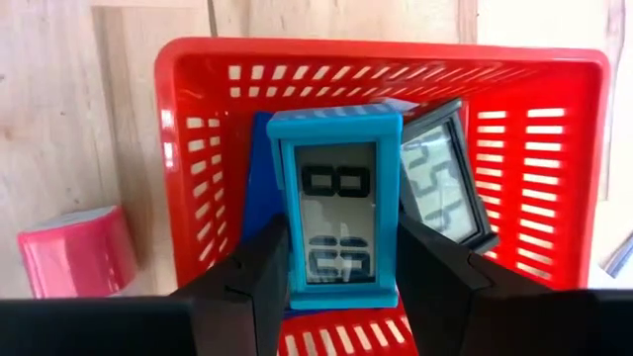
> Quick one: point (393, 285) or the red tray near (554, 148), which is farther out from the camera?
red tray near (554, 148)
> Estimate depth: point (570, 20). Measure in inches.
7.0
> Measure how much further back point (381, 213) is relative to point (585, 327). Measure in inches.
2.1
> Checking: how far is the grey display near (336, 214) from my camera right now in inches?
3.7
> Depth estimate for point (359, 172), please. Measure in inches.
3.6
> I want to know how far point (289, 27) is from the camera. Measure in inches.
5.6
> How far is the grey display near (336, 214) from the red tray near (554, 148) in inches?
4.0
